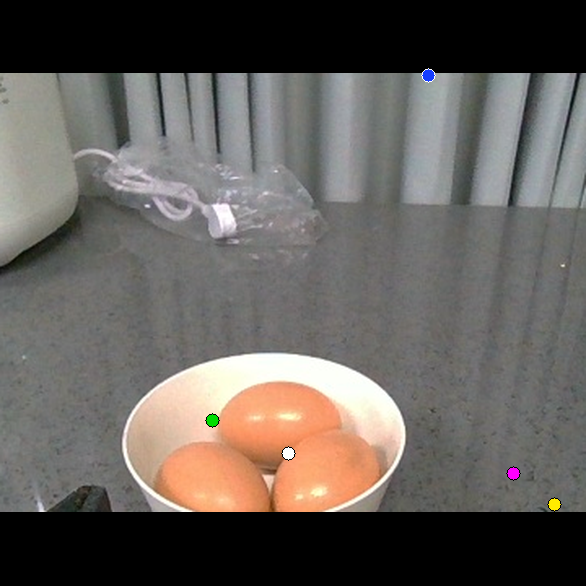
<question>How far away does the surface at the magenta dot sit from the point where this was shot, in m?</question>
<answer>Roughly 0.311 m.</answer>
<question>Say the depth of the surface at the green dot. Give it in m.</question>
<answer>Roughly 0.310 m.</answer>
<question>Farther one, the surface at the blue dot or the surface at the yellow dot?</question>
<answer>The surface at the blue dot.</answer>
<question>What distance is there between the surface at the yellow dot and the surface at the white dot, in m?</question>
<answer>Roughly 0.130 m.</answer>
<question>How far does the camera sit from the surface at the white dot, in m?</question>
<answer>Roughly 0.268 m.</answer>
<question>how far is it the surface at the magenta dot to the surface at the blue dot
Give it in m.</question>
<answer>Roughly 0.488 m.</answer>
